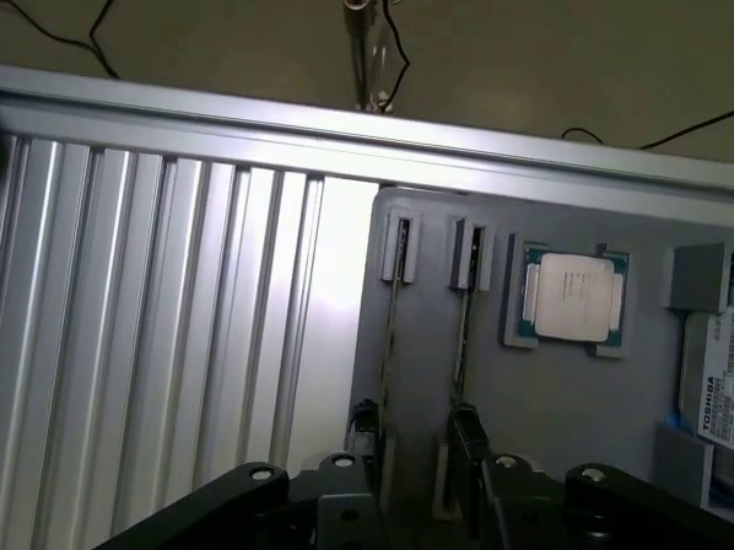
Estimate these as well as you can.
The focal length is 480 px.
Looking at this photo, what's the depth of pixel 389,488? Report lengths in centimeters.
24.8
What depth does the camera see pixel 204,505 at? Report lengths in centimeters.
8.6
Between pixel 3,203 and pixel 200,39, what's closest to the camera?
pixel 3,203
Work out how far pixel 318,424 is from the camera's viewpoint. Report lengths in centimeters.
25.6
